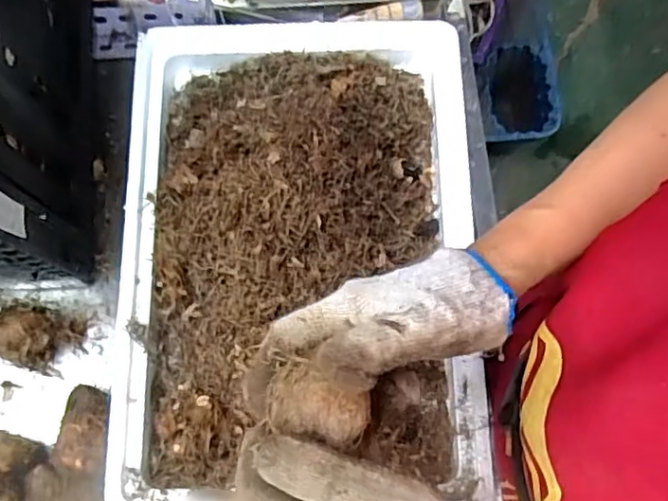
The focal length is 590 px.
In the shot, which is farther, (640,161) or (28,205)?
(28,205)

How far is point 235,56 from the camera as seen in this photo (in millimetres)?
582

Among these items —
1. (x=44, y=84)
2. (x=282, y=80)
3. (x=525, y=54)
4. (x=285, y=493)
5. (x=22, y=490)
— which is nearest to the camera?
(x=285, y=493)

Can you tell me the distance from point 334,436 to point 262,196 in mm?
228

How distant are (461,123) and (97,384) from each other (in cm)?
40.6

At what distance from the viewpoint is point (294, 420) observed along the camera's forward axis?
27.2 cm

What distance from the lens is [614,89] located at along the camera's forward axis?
154.5cm

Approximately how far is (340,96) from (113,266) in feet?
0.84

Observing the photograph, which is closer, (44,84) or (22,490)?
(22,490)

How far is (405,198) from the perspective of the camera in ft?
1.75

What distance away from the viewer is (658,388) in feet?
0.75

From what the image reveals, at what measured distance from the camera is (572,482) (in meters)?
0.28

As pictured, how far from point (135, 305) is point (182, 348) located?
0.172 feet

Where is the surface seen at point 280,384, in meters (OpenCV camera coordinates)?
(-0.026, 0.068, 0.285)

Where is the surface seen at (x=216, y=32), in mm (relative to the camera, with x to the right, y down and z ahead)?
(-109, -195, 576)

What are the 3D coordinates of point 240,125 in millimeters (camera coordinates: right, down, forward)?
(-75, -95, 486)

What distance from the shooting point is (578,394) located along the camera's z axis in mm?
282

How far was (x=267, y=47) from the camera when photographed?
0.58 meters

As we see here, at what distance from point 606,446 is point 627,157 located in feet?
0.56

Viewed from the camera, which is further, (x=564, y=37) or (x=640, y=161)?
(x=564, y=37)

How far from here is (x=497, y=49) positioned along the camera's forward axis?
4.564 ft

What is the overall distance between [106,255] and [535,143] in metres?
1.17

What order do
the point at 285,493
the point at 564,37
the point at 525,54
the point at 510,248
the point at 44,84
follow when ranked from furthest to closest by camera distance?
the point at 564,37 → the point at 525,54 → the point at 44,84 → the point at 510,248 → the point at 285,493
